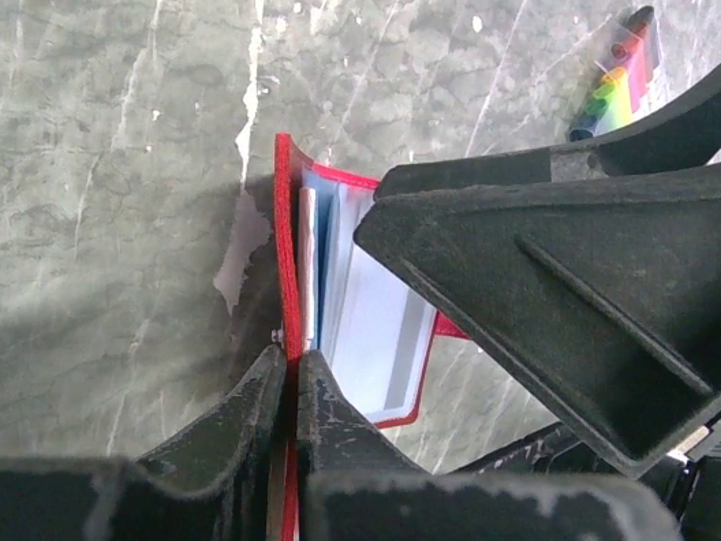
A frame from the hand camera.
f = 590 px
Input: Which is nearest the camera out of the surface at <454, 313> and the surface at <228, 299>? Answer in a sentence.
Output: The surface at <454, 313> sits closer.
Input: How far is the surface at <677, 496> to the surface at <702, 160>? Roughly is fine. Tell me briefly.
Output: Somewhere around 0.34 m.
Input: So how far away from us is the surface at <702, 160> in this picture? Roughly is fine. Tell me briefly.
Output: Roughly 0.18 m.
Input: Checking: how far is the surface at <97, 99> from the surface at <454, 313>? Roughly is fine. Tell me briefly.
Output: Around 0.10 m.
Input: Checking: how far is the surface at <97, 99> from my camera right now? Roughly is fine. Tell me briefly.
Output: Roughly 0.15 m.
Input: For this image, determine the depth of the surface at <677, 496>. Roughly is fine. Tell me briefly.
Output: Approximately 0.43 m.
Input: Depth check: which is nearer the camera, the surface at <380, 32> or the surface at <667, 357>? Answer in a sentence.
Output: It looks like the surface at <667, 357> is nearer.
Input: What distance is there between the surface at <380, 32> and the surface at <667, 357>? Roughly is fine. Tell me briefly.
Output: About 0.15 m.
